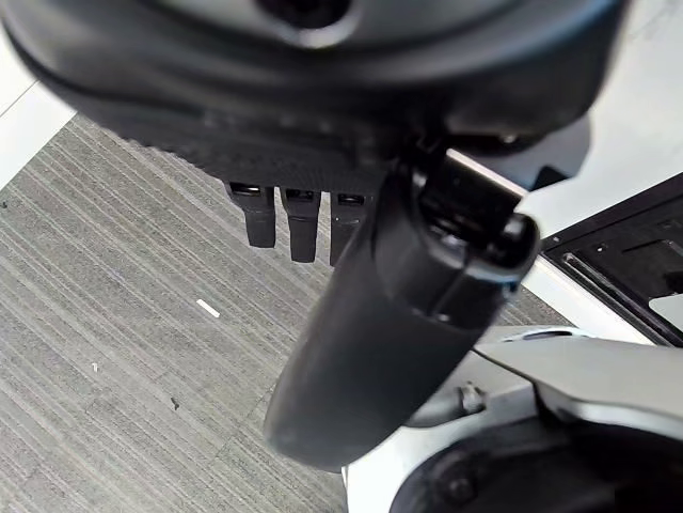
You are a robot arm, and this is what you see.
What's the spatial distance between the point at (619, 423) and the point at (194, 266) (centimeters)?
A string stretched from the point at (619, 423) to the point at (194, 266) would measure 67cm.

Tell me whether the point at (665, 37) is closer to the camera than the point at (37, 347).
Yes.

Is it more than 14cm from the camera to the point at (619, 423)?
No.

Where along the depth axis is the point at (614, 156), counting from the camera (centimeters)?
The estimated depth of the point at (614, 156) from the camera is 32cm.

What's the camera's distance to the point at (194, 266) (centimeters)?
The photo places the point at (194, 266) at a depth of 62cm.

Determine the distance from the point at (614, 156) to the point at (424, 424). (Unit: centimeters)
The point at (614, 156) and the point at (424, 424) are 36cm apart.

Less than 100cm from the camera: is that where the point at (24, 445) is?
Yes.

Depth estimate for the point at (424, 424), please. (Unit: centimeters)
The estimated depth of the point at (424, 424) from the camera is 8cm.

